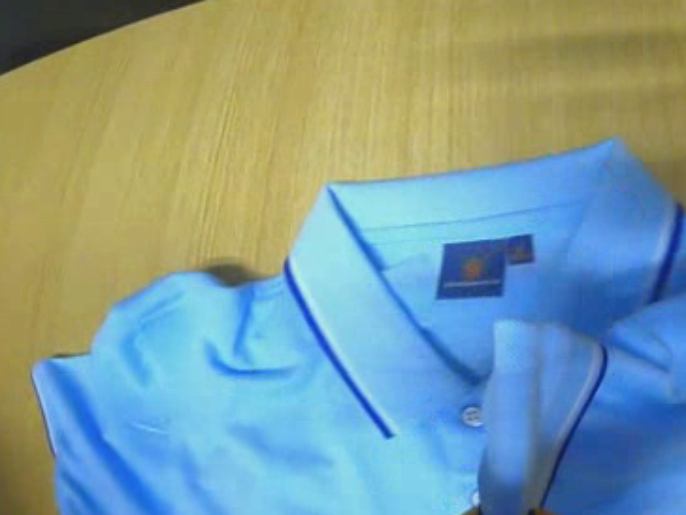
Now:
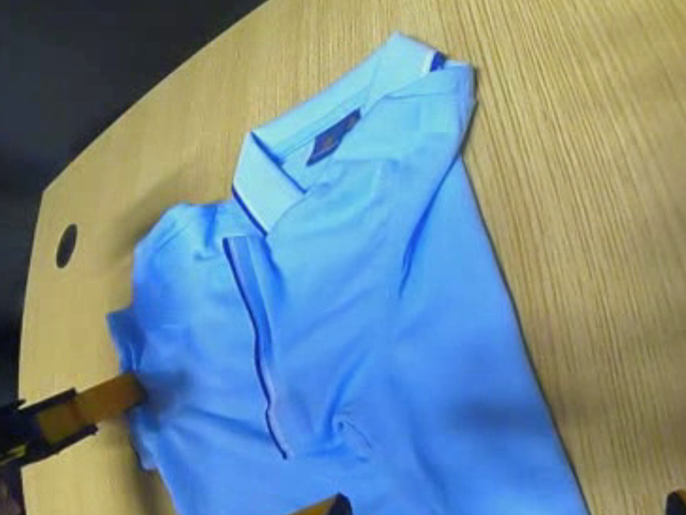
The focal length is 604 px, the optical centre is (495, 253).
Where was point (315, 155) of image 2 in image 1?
[449, 282]
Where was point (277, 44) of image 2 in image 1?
[375, 38]
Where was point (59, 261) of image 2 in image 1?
out of view
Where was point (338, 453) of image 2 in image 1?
out of view
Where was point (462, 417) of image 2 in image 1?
out of view
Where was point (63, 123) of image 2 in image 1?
[12, 35]
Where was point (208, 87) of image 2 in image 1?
[239, 57]
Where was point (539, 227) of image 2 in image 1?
out of view
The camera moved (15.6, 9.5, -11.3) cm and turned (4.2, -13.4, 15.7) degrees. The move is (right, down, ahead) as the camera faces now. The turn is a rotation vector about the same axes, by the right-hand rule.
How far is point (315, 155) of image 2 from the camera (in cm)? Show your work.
In image 1: (449, 282)
Lens distortion: too large to triangulate
Depth by eye: about 35.4 cm
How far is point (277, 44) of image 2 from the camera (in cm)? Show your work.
In image 1: (375, 38)
Lens distortion: too large to triangulate
Depth by eye: about 45.0 cm
